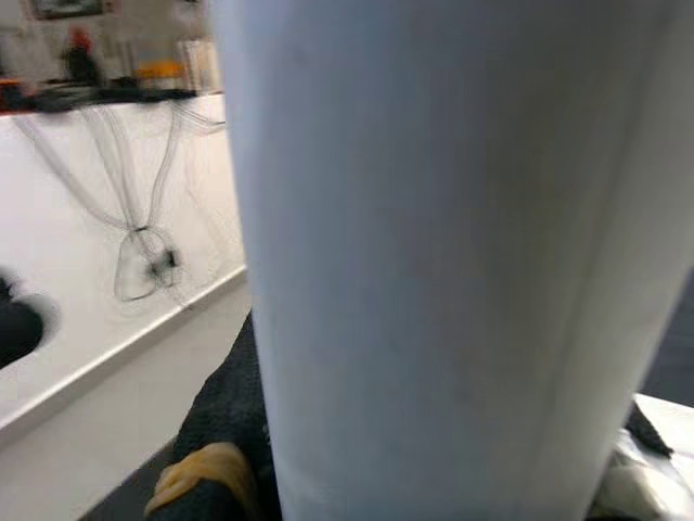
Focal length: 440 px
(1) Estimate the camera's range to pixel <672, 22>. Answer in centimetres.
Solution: It's roughly 3.8 cm from the lens.
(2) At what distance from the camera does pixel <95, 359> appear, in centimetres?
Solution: 123.4 cm or so.
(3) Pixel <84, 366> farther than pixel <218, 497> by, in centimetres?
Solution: 114.4 cm.
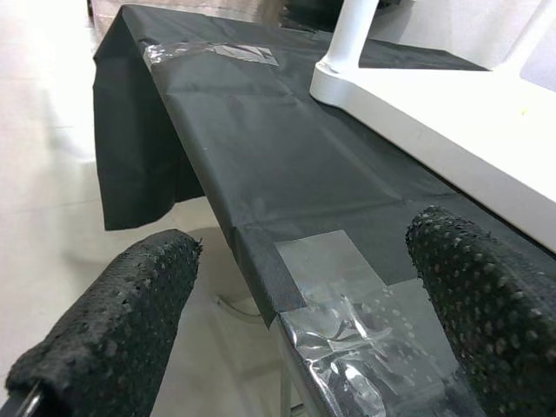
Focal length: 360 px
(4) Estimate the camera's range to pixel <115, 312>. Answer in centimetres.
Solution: It's roughly 6.3 cm from the lens.
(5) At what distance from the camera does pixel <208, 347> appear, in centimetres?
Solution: 83.6 cm or so.
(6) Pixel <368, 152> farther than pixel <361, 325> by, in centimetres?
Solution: 15.4 cm.
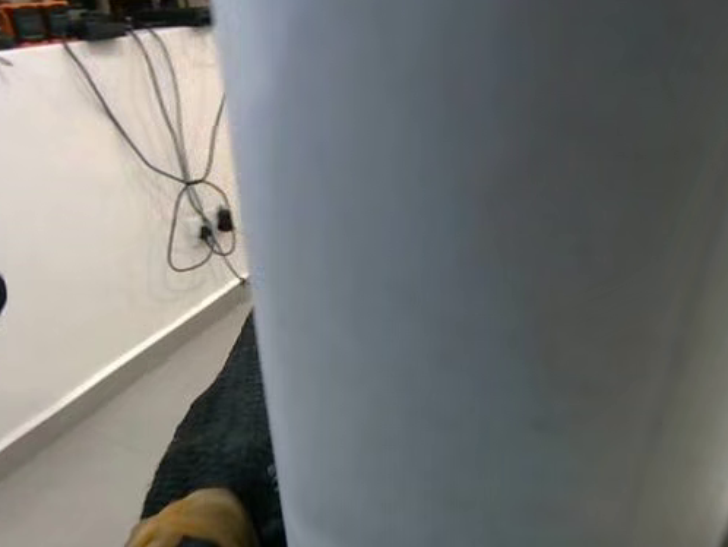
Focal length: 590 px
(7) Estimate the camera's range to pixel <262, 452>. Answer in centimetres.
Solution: It's roughly 7.1 cm from the lens.
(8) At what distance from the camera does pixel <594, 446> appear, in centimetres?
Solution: 5.3 cm or so.
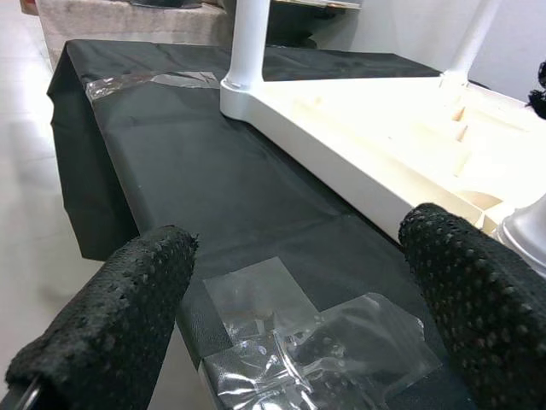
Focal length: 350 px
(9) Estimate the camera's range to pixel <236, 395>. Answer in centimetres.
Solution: It's roughly 15.5 cm from the lens.
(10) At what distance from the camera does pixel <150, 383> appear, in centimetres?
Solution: 7.2 cm or so.
